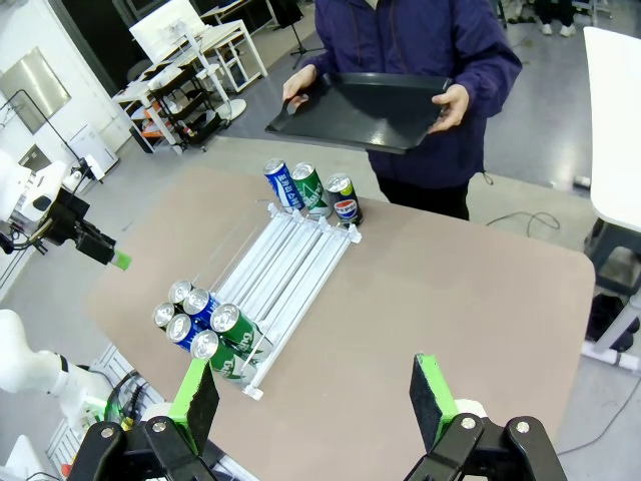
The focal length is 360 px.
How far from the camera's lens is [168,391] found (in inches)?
26.40

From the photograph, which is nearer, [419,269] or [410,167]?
[419,269]

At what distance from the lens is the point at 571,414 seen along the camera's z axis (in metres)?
1.075

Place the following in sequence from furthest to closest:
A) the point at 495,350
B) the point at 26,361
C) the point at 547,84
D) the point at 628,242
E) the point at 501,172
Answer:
the point at 547,84 → the point at 501,172 → the point at 628,242 → the point at 26,361 → the point at 495,350

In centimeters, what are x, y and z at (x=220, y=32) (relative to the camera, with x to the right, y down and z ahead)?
(-89.6, -194.3, 276.0)

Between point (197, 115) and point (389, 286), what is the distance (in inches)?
120.51

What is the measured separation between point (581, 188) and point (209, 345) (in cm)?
196.9

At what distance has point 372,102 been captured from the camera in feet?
2.207

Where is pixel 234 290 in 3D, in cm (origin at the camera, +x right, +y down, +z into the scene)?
(-18.5, 8.3, 76.1)

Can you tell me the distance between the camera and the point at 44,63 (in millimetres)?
2560

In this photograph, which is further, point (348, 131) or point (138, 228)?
point (138, 228)

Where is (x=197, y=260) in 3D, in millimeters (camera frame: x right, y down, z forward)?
(-307, 22, 870)

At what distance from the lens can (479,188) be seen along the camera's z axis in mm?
1823

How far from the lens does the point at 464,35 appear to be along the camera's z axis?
583mm

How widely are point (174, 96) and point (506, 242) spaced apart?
294.2 cm

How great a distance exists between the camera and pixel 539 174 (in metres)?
1.743

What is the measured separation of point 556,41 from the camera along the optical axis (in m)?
2.505

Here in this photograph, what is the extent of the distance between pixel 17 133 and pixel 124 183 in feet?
4.559

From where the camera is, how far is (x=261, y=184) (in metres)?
0.957

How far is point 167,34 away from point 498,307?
10.598 ft

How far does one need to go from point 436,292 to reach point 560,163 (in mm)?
1719

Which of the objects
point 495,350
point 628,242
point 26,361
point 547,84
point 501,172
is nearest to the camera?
point 495,350

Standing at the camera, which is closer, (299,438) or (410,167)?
(299,438)
